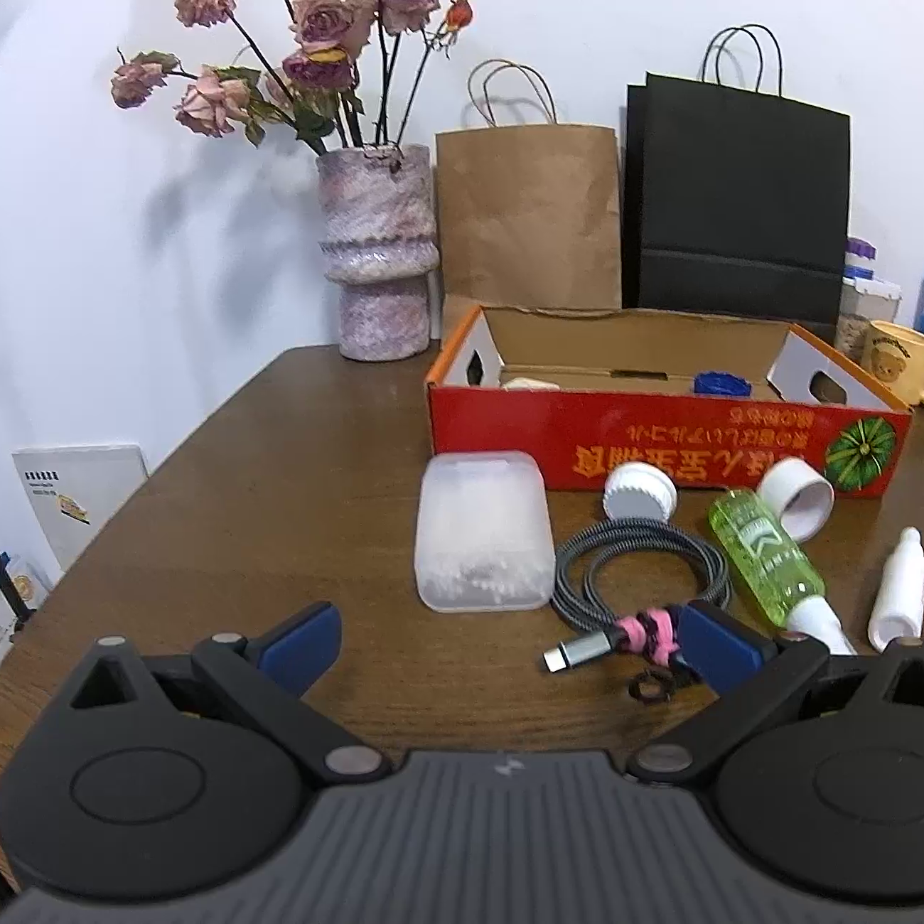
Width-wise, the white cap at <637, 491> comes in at 4.1 cm.
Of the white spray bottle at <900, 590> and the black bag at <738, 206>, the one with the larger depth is the black bag.
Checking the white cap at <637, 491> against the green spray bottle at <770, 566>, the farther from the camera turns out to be the white cap.
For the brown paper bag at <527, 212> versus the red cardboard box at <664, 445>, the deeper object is the brown paper bag.
